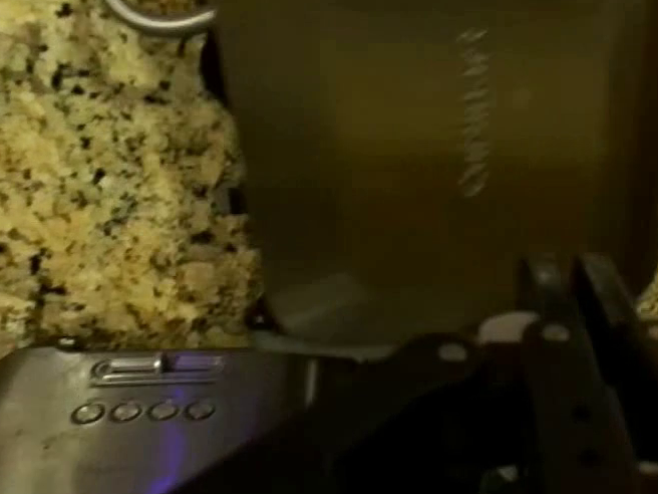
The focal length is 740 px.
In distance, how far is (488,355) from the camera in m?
0.127

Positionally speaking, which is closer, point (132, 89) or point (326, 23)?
point (326, 23)

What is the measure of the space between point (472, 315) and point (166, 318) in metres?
0.270

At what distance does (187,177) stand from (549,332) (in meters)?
0.423

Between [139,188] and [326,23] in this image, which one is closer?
[326,23]

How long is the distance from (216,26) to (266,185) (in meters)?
0.077

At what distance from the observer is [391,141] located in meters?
0.342

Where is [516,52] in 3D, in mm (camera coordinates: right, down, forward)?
(84, -87, 322)

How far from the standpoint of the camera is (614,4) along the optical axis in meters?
0.314

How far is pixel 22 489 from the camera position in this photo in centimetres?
45.1

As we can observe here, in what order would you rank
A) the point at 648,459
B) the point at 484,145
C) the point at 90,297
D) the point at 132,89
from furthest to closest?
the point at 90,297 → the point at 132,89 → the point at 484,145 → the point at 648,459

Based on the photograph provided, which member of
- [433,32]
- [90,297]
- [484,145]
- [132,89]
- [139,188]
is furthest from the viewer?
[90,297]

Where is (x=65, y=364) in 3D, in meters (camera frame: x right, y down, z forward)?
(-0.182, 0.083, 0.550)

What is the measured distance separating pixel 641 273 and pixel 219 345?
0.328 m

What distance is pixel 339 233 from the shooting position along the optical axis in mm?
368

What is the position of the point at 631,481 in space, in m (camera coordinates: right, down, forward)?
(0.035, 0.027, 0.081)

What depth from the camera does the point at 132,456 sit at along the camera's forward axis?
0.466 metres

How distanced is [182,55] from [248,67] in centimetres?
15.5

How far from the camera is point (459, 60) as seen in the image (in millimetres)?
323

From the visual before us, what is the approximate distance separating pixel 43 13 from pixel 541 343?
17.25 inches

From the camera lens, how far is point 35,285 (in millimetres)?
566

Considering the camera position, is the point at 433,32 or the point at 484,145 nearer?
the point at 433,32

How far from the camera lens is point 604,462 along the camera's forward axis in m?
0.084
